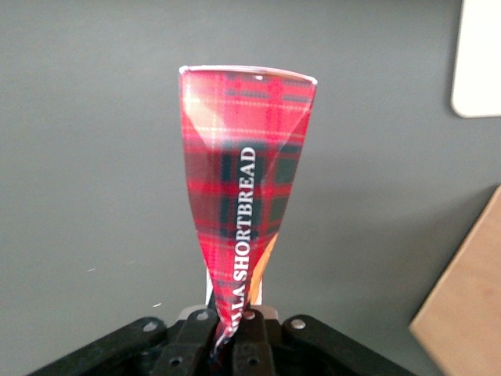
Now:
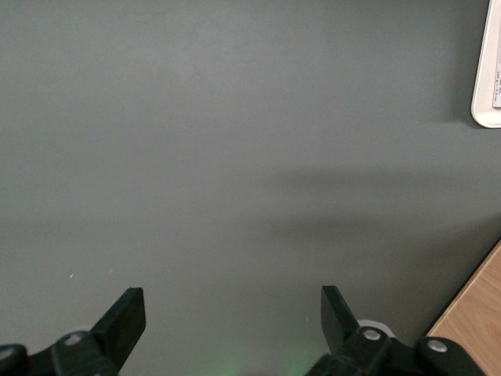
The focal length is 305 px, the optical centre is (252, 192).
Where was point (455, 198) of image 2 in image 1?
[443, 178]
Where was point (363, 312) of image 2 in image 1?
[368, 287]
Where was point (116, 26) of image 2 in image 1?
[141, 30]
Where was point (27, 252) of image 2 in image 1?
[46, 250]
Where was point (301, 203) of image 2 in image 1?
[311, 188]
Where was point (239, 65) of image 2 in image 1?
[254, 65]
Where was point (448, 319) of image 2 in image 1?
[442, 287]
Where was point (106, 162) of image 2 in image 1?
[128, 157]
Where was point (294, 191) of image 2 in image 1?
[304, 178]
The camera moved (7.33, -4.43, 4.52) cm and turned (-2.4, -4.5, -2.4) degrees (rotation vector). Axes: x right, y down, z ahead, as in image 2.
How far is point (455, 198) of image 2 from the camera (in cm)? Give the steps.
Match in image 1: (443, 178)
Lens distortion: small
Corrected for the turn = (443, 178) rotated by (2.4, 4.5, 2.4) degrees = (479, 173)
Shift in y = 173 − 198 = -25 px
Pixels from centre = 173 − 192 = -19 px
Depth = (focal length × move down − pixels from centre × move ahead) ÷ shift = (305 × (-4.43) − (-19) × 4.52) ÷ (-25) = (-1351.15 − (-85.88)) ÷ (-25) = -1265.27 ÷ (-25) = 50.6 cm
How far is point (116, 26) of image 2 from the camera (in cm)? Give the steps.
Match in image 1: (141, 30)
Lens distortion: small
Corrected for the turn = (141, 30) rotated by (2.4, 4.5, 2.4) degrees = (172, 13)
Shift in x = 172 − 116 = 56 px
Pixels from centre = 172 − 252 = -80 px
Depth = (focal length × move right − pixels from centre × move ahead) ÷ shift = (305 × 7.33 − (-80) × 4.52) ÷ 56 = (2235.65 − (-361.6)) ÷ 56 = 2597.25 ÷ 56 = 46.4 cm
